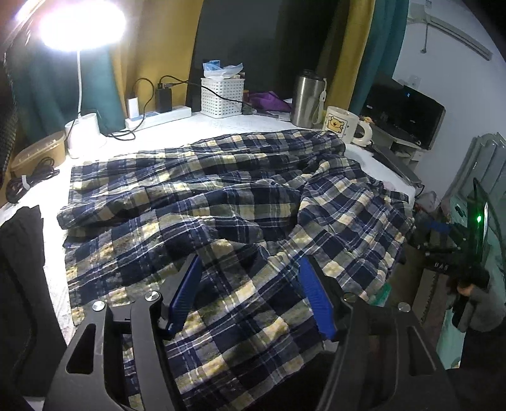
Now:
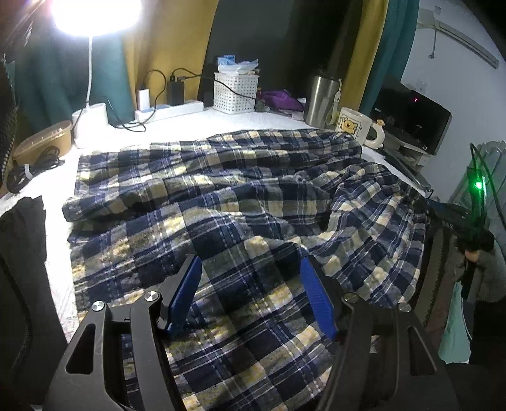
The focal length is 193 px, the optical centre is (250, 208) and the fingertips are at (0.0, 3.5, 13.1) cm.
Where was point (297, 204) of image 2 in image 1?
[269, 207]
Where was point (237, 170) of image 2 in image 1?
[216, 176]
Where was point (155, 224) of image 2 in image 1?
[135, 229]
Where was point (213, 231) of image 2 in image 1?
[183, 234]
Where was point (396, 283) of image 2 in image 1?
[355, 278]
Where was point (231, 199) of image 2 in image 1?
[203, 204]
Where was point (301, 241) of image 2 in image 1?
[266, 243]
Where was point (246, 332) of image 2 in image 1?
[215, 327]
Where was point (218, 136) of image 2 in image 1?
[202, 141]
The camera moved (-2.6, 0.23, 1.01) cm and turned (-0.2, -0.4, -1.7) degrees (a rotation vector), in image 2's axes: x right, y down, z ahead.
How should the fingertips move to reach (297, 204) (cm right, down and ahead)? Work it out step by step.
Same point in image 1: (269, 207)
Lens distortion: small
With the camera's turn undone = (269, 207) rotated by (0.2, 0.4, 1.7) degrees = (270, 207)
Parallax in x = 270 - 297 = -27 px
Pixels from centre = 270 - 250 = 20 px
Depth = (focal length * move right - pixels from centre * move ahead) / parallax = (193 * (-2.6) - 20 * 1.01) / (-27) = (-501.8 - 20.2) / (-27) = -522 / (-27) = 19.3 cm
Right of the camera = (x - centre x) * depth / focal length = (297 - 250) * 19.3 / 193 = 4.7 cm
Down from the camera = (y - centre y) * depth / focal length = (204 - 208) * 19.3 / 193 = -0.4 cm
Offset = (right, down, depth) - fingertips = (4.7, -0.4, 19.3) - (0.0, 3.5, 13.1) = (4.7, -3.9, 6.2) cm
Between the fingers? no
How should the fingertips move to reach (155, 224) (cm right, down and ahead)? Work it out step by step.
Same point in image 1: (135, 229)
Lens distortion: too large to triangulate
Estimated depth ≈ 14.0 cm
Right of the camera ≈ -7.6 cm
Down from the camera ≈ 1.3 cm
Offset = (right, down, depth) - fingertips = (-7.6, 1.3, 14.0) - (0.0, 3.5, 13.1) = (-7.6, -2.2, 0.9) cm
Between the fingers? no
